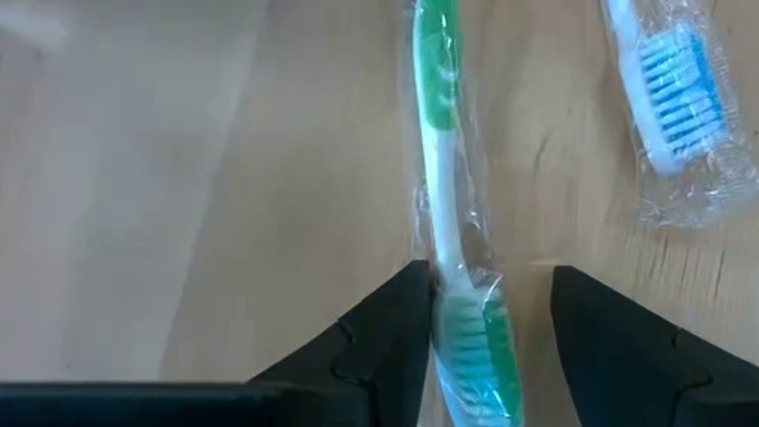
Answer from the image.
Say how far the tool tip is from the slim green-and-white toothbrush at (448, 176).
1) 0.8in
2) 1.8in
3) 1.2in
3

